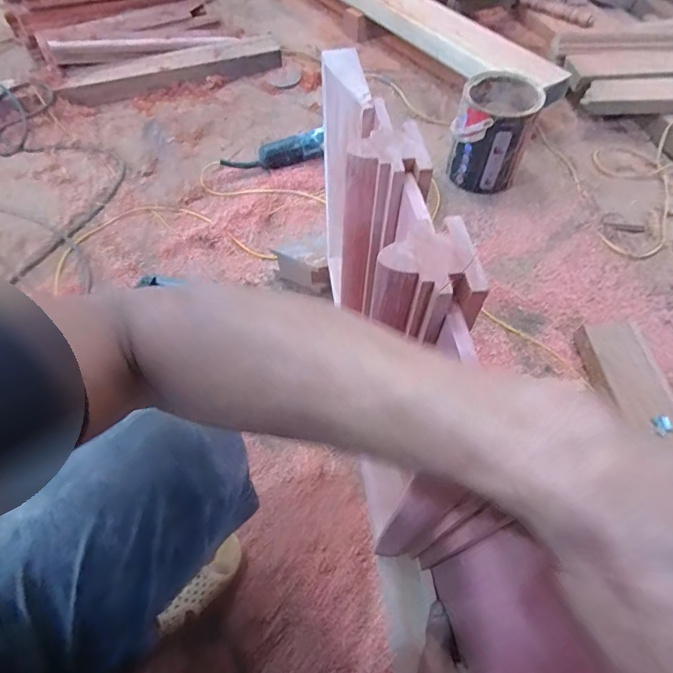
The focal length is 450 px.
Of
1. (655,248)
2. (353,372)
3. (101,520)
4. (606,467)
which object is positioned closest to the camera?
(606,467)

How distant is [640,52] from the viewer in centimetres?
128.1

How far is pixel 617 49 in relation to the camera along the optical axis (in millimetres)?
1304

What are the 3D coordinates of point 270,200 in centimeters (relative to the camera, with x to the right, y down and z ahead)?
(-15.7, -32.4, 106.2)

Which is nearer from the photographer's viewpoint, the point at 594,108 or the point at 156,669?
the point at 156,669

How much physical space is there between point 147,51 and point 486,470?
5.170ft

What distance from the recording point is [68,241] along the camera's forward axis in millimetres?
1015

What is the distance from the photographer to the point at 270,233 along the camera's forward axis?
1.028 m

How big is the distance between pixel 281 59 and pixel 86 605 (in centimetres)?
151.0

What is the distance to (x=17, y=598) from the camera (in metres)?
0.339

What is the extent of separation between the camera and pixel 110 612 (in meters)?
0.336

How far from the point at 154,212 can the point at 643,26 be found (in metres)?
1.612

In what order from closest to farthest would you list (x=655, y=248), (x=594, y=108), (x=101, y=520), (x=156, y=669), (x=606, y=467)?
(x=606, y=467) → (x=101, y=520) → (x=156, y=669) → (x=655, y=248) → (x=594, y=108)

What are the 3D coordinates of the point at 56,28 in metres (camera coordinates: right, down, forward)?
(-0.782, -0.860, 1.250)

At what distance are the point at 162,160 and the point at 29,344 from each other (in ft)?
3.589

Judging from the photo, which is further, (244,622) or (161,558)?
(244,622)

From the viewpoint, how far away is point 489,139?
38.53 inches

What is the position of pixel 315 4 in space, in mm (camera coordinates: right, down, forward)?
(-73, -1175, 1582)

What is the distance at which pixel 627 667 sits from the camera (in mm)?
147

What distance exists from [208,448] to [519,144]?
37.91 inches

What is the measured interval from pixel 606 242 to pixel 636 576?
103.1 centimetres

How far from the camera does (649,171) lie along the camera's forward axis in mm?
1134

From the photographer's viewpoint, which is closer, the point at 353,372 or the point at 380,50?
the point at 353,372
